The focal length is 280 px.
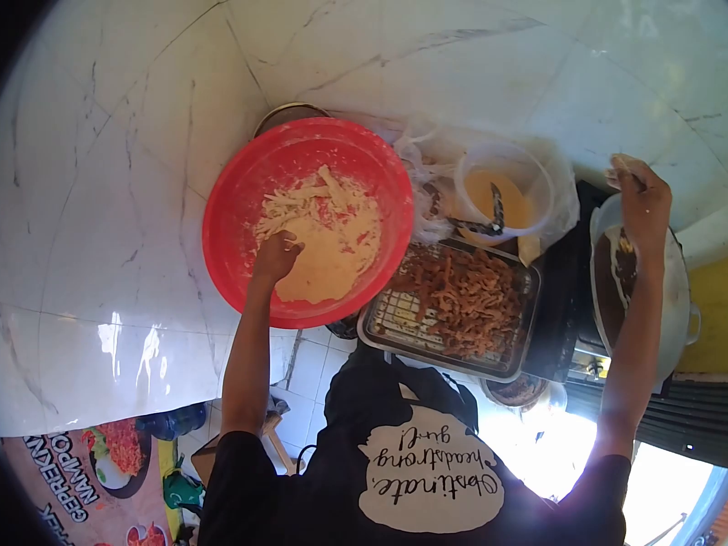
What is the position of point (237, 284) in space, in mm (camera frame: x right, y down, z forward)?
(-267, 24, 545)

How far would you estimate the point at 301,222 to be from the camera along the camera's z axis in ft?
2.21

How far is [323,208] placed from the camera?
675mm

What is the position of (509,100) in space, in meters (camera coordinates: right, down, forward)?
(0.268, -0.330, 0.405)

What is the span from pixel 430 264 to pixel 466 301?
0.13m

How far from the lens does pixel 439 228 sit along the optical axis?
0.58 m

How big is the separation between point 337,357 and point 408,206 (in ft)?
3.20

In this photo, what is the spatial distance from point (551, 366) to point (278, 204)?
2.337 feet

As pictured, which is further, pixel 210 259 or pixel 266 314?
pixel 210 259

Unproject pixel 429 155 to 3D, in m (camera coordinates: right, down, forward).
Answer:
(0.160, -0.296, 0.645)

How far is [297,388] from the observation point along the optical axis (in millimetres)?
1253

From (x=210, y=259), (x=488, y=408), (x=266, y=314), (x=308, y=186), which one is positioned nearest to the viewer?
(x=266, y=314)

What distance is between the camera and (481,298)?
1.733ft

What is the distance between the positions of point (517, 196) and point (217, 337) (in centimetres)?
86.0

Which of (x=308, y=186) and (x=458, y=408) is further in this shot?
(x=308, y=186)

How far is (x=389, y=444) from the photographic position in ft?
0.90

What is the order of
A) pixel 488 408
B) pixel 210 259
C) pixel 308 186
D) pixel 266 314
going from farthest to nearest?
pixel 488 408 → pixel 308 186 → pixel 210 259 → pixel 266 314

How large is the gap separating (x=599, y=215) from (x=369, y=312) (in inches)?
20.54

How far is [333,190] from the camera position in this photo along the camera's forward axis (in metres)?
0.66

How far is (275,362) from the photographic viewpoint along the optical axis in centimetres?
114.9

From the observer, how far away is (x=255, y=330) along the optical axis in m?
0.40

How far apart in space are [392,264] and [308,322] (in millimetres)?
177
